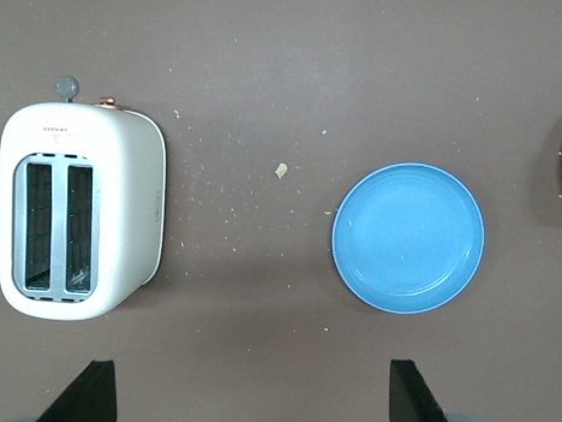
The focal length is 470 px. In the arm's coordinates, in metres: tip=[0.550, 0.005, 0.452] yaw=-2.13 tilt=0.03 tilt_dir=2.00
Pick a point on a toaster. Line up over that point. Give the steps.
Toaster: at (76, 219)
Going straight down, the gripper lands at: (283, 200)
Gap right in the picture ≈ -0.215 m
Gap up in the picture ≈ 0.002 m
Picture right, in the arm's axes = (cos(yaw), sin(yaw)) = (cos(-2.13), sin(-2.13)) = (-0.531, -0.848)
Picture up, in the arm's axes = (-sin(yaw), cos(yaw)) = (0.848, -0.531)
Move = gap right × picture right + gap up × picture up = -0.215 × (-0.531, -0.848) + 0.002 × (0.848, -0.531) = (0.116, 0.181) m
New position = tip + move = (0.550, 0.005) + (0.116, 0.181) = (0.666, 0.186) m
Length of the move = √(0.116² + 0.181²) = 0.215 m
Lined up before moving (within 0.02 m)? 0.215 ≥ 0.02, so no
